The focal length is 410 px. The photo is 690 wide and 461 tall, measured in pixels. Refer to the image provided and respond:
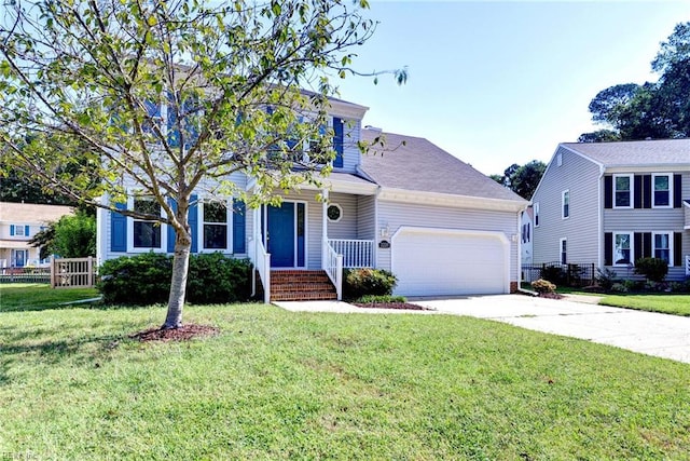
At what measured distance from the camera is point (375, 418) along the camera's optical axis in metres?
3.26

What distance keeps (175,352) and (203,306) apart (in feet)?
14.1

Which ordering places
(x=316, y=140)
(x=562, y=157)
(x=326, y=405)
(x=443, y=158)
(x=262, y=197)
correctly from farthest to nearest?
(x=562, y=157), (x=443, y=158), (x=262, y=197), (x=316, y=140), (x=326, y=405)

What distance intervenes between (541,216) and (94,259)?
22.1 meters

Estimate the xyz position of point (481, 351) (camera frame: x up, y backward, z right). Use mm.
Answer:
(-1538, -5273, 1737)

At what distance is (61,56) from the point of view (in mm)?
4773

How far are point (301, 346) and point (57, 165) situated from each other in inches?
172

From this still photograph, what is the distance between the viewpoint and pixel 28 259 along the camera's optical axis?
3331cm

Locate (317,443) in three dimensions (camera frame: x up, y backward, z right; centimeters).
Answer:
(-147, -287, -19)

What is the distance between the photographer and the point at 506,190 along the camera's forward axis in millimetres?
14703

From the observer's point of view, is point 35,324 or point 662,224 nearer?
point 35,324

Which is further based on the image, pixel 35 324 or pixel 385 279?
pixel 385 279

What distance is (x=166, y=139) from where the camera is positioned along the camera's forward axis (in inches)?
226

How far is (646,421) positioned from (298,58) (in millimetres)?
5052

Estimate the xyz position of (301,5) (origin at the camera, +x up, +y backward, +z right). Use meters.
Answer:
(2.59, -4.79, -0.50)

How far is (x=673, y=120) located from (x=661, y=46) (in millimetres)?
7645

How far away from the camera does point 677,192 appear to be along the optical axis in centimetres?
1800

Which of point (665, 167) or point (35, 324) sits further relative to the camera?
point (665, 167)

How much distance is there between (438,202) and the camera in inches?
508

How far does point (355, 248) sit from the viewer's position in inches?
474

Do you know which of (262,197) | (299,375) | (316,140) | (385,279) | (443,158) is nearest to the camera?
(299,375)

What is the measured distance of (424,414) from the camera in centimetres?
335

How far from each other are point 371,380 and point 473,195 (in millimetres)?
10336
